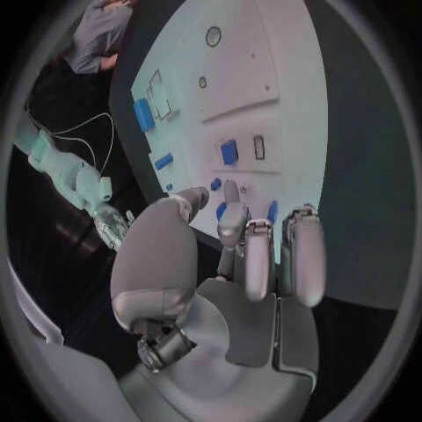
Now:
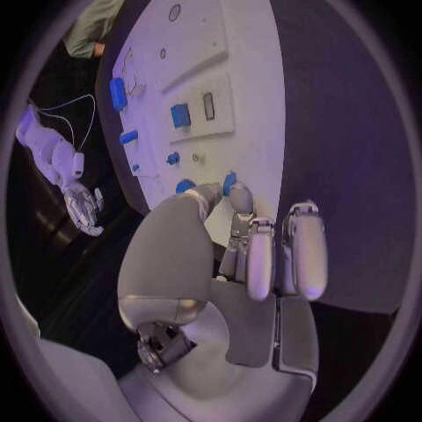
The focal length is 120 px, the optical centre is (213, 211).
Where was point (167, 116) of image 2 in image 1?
[210, 147]
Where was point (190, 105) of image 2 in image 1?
[238, 142]
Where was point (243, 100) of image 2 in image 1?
[292, 147]
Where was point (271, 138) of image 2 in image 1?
[312, 181]
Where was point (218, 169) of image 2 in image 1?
[263, 199]
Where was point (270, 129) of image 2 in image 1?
[312, 174]
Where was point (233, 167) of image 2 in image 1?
[277, 199]
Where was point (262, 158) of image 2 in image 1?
[303, 195]
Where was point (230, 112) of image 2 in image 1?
[280, 157]
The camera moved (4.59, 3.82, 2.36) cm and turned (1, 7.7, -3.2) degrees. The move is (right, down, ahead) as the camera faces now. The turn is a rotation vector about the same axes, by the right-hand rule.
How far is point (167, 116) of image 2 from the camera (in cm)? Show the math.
In image 1: (210, 147)
Lens distortion: too large to triangulate
Depth by eye ≈ 15.3 cm
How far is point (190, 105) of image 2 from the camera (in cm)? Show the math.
In image 1: (238, 142)
Lens distortion: too large to triangulate
Depth by eye ≈ 12.5 cm
